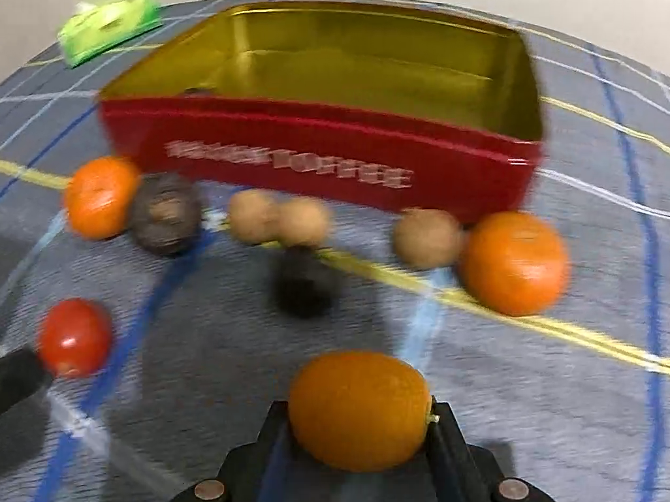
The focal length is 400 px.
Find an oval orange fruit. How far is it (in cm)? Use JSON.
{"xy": [360, 408], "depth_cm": 10.1}
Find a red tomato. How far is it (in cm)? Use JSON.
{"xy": [76, 328], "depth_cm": 11.9}
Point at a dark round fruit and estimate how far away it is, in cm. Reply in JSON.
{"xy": [167, 204], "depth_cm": 15.2}
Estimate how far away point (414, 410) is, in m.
0.103
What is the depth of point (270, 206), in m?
0.154
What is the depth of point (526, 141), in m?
0.135
